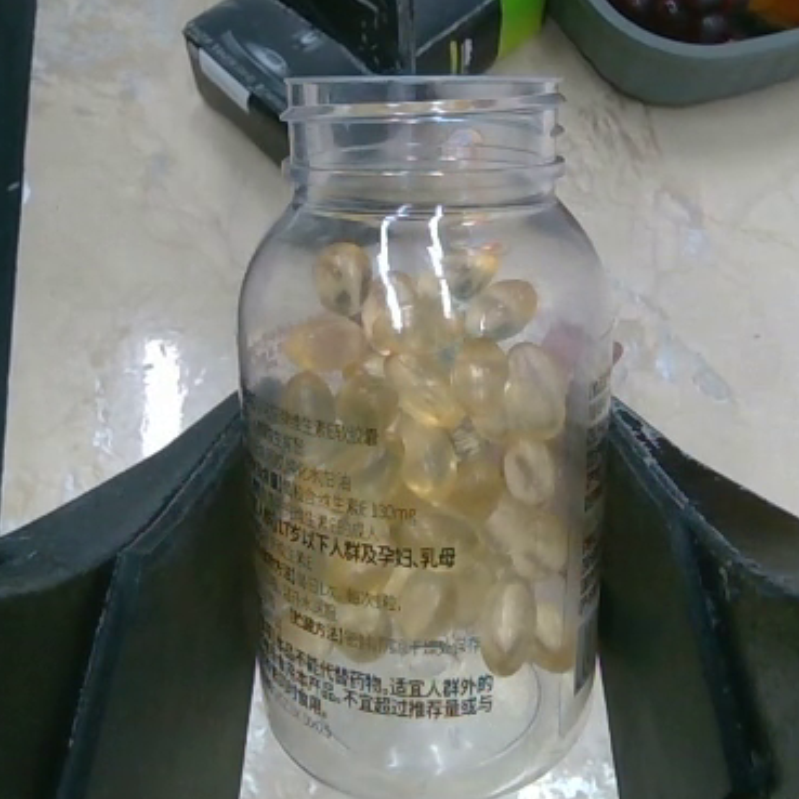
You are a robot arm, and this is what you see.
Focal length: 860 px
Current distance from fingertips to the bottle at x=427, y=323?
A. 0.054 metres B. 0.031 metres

A

